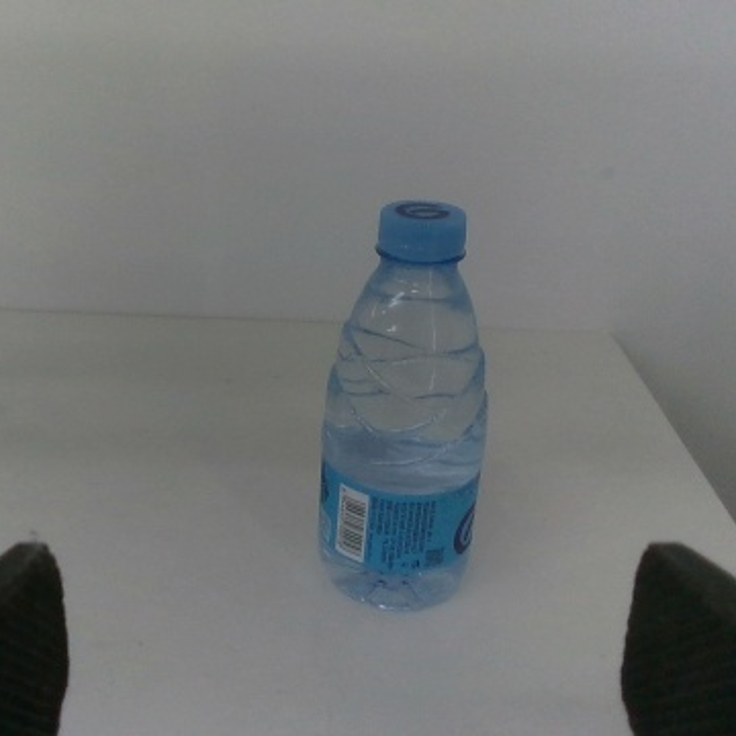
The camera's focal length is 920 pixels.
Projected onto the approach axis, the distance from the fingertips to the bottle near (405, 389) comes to 222 mm.
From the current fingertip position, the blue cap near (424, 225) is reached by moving 38 mm right, 8 mm up and 223 mm forward.
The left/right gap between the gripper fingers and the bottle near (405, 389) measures 34 mm right.
